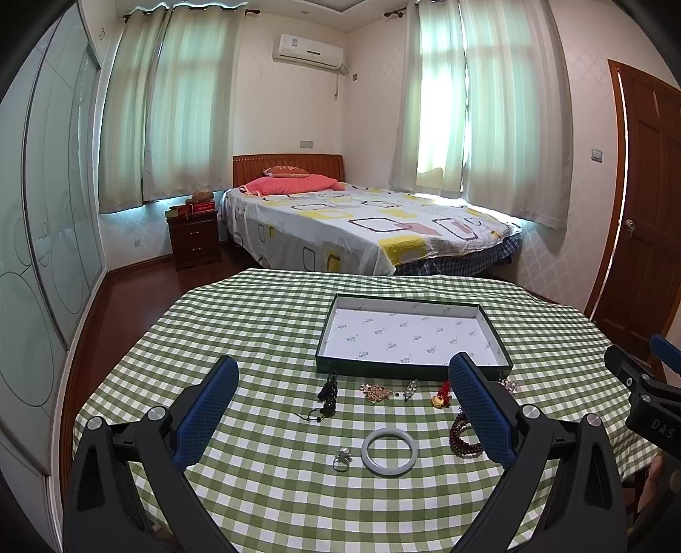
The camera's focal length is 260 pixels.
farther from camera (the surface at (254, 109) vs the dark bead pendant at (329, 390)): surface at (254, 109)
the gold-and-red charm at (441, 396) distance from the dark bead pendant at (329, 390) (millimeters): 166
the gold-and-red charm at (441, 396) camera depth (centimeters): 34.4
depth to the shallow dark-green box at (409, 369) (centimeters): 37.5
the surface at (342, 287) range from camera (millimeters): 678
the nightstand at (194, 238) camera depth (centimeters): 195.2
